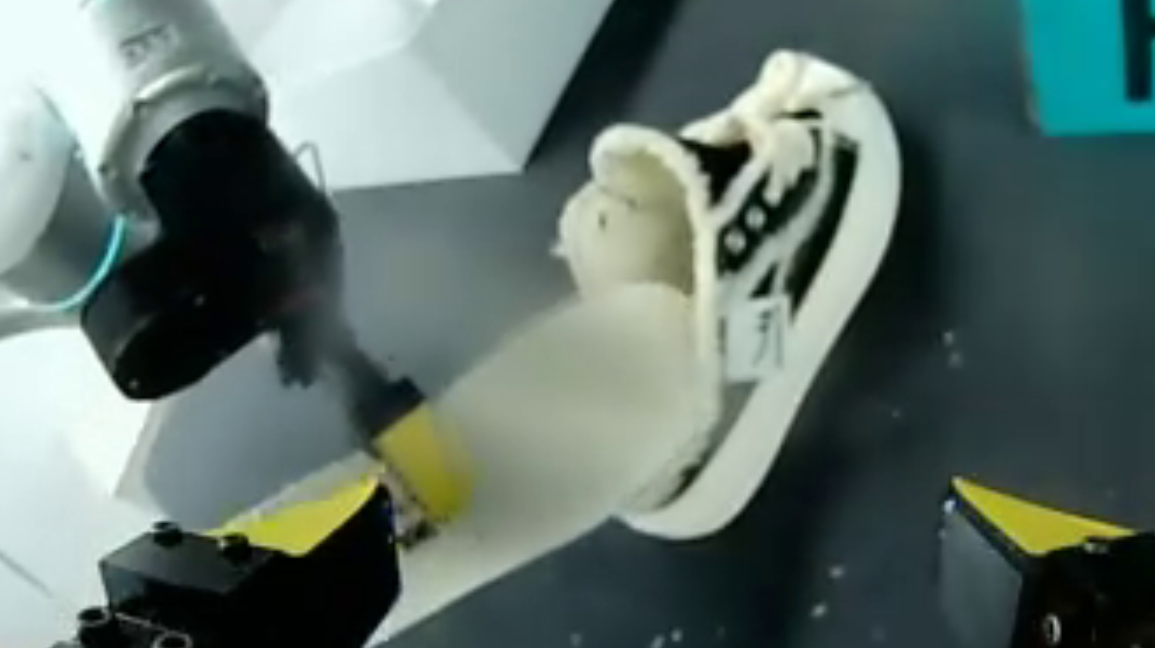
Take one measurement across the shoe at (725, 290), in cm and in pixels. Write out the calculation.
Real size ≈ 13.7 cm
Edge pixels: (569, 207), (828, 346)
Apparent size = sqrt((828 - 569)^2 + (346 - 207)^2) = 294 px
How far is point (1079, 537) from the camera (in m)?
0.08
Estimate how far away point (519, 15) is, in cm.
55.5
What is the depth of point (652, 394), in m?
0.29
